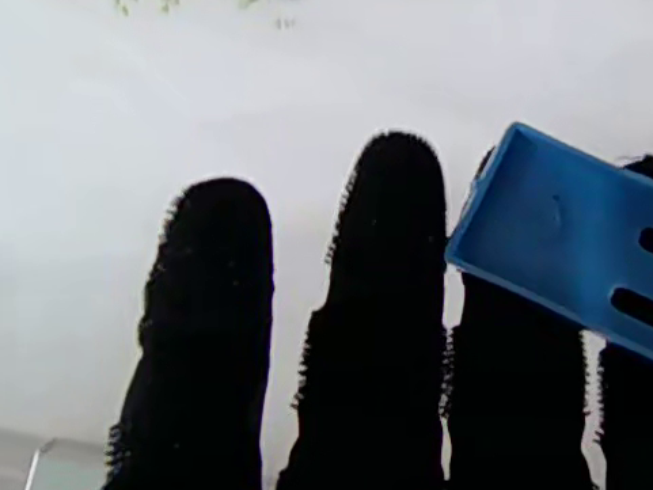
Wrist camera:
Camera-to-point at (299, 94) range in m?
about 0.62 m
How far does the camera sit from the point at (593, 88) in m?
about 0.62 m
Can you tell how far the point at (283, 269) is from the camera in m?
about 0.66 m
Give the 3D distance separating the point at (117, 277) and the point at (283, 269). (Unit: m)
about 0.13 m
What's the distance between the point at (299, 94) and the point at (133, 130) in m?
about 0.13 m
